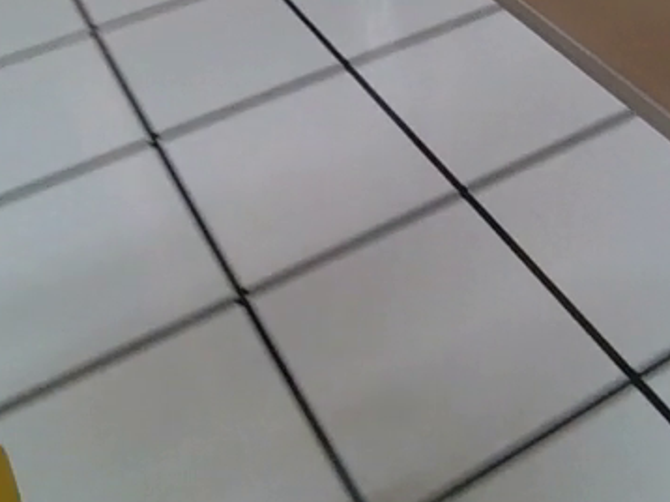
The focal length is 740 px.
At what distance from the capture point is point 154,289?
11.16 inches

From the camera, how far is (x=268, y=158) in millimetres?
324

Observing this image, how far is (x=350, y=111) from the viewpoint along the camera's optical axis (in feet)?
1.11

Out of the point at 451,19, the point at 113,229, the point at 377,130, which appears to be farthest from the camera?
the point at 451,19

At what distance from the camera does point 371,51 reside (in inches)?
14.42

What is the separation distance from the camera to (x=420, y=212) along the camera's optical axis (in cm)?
29.8

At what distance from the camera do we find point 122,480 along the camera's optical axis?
238mm

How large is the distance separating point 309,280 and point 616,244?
0.12 m

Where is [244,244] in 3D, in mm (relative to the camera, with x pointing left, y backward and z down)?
(36, -294, -3)

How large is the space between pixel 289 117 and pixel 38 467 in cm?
17.9

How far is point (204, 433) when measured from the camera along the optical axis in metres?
0.25

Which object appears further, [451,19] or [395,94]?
[451,19]

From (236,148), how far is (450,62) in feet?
0.37

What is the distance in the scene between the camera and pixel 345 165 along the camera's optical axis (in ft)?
1.04

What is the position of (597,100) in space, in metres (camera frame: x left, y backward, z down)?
(-0.121, -0.333, -0.070)

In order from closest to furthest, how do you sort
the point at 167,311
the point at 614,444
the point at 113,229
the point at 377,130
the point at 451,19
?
the point at 614,444, the point at 167,311, the point at 113,229, the point at 377,130, the point at 451,19

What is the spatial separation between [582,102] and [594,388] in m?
0.15

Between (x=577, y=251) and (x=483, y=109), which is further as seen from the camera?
(x=483, y=109)

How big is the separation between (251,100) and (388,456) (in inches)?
7.28

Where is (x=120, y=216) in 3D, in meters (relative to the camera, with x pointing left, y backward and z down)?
(0.088, -0.308, -0.015)

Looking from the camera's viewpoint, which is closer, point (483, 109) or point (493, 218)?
point (493, 218)

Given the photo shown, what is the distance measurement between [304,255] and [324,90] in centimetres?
9.9

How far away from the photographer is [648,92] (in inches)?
14.64
